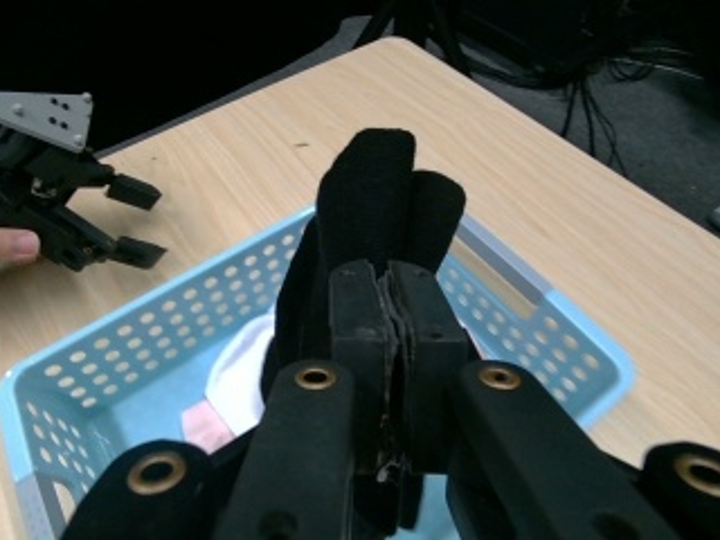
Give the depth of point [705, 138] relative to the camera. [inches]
It's roughly 58.3 in from the lens.
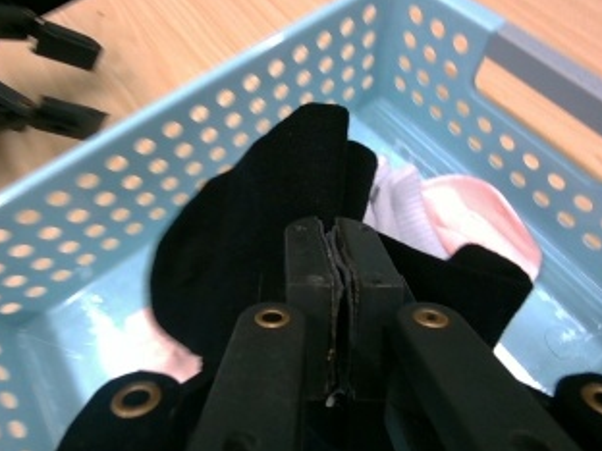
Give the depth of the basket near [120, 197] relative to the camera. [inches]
It's roughly 8.1 in from the lens.
